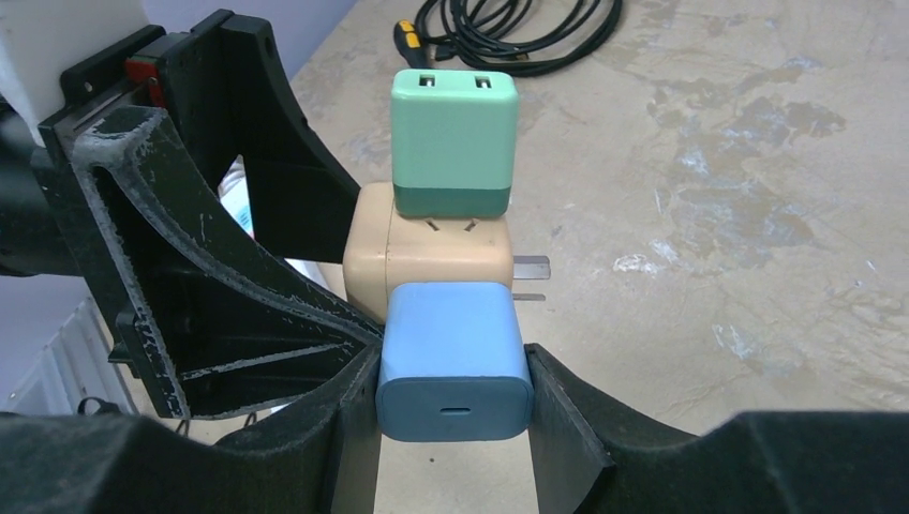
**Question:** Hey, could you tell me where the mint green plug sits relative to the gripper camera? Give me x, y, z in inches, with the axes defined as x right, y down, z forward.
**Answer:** (-0.1, -1.9, 5.6)

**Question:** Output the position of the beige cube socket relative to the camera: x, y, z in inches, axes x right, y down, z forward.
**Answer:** (-0.8, -0.2, 6.1)

